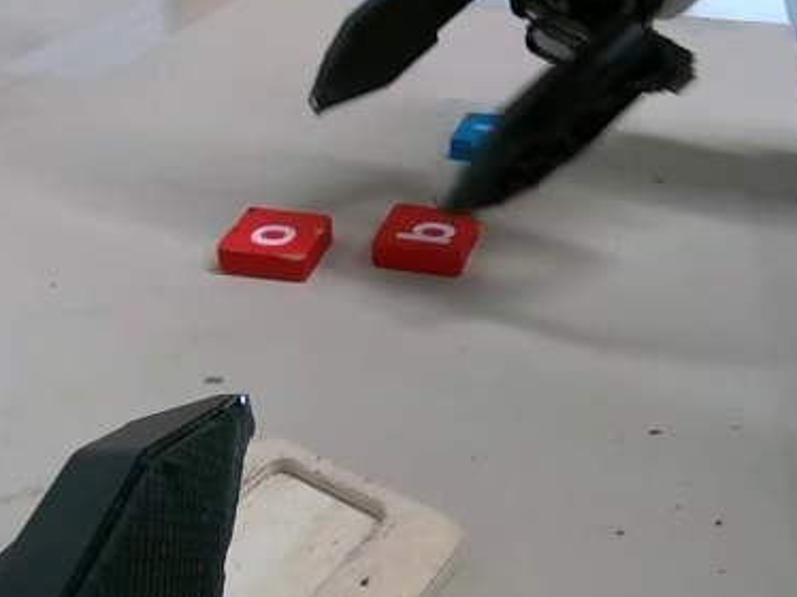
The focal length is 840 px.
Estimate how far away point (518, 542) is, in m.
0.19
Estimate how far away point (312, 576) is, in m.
0.18
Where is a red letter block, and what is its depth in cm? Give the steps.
Pixel: (273, 244)
Edge pixels: (223, 238), (325, 250)
Size in pixels = √((325 - 223)² + (250 - 238)²) = 103 px
True size ≈ 3.4 cm
Depth = focal length · true size / size in pixels = 840 · 3.4 / 103 = 27.7 cm
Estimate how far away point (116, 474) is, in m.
0.07
